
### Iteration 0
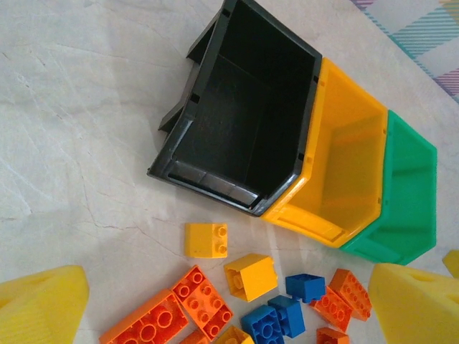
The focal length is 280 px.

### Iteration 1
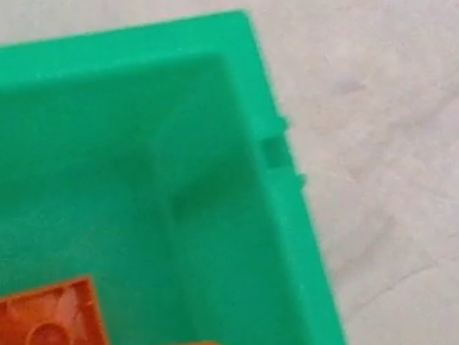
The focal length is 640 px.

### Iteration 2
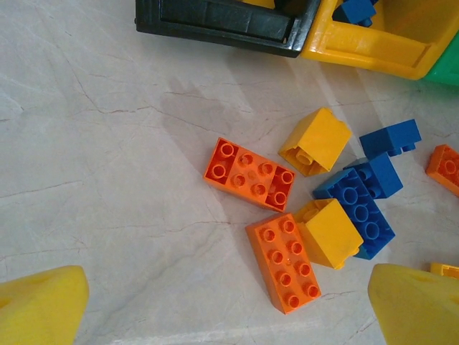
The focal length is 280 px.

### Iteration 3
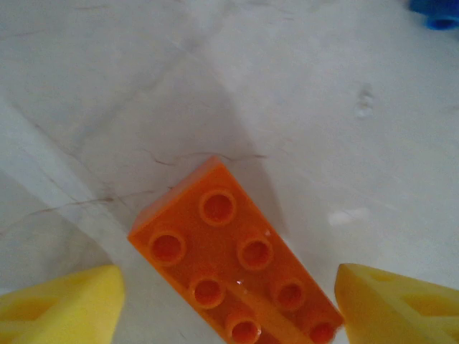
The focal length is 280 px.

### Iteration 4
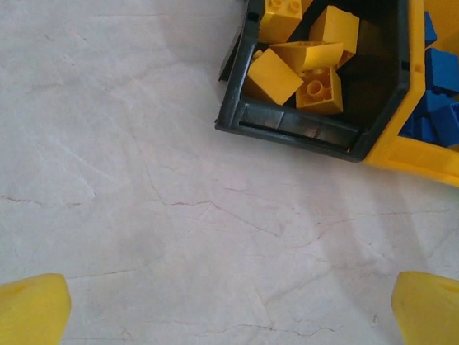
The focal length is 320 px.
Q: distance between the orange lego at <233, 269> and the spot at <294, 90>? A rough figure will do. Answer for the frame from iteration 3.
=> Around 6 centimeters.
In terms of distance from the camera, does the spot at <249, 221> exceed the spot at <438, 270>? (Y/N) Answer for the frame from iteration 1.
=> N
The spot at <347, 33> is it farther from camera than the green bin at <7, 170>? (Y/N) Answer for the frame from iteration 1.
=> Y
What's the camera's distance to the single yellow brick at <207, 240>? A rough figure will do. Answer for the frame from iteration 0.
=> It's roughly 26 centimeters from the lens.
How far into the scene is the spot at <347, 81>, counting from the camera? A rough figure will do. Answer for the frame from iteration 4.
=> 27 centimeters, roughly.
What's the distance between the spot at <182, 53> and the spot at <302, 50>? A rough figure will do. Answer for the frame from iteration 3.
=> Looks like 4 centimeters.
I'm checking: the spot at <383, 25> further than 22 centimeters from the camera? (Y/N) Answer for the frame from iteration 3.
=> N
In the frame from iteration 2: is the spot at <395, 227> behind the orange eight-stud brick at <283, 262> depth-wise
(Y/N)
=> Y
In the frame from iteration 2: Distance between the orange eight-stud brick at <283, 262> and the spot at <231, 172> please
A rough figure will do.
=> Close to 7 centimeters.
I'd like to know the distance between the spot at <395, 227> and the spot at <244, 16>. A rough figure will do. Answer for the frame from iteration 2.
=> That's roughly 22 centimeters.
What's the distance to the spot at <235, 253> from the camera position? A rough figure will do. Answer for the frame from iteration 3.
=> About 7 centimeters from the camera.
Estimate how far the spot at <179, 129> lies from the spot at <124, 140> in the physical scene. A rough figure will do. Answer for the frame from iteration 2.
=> They're about 4 centimeters apart.
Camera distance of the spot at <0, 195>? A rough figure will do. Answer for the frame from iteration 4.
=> 21 centimeters or so.
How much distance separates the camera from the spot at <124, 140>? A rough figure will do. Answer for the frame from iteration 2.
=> About 20 centimeters from the camera.
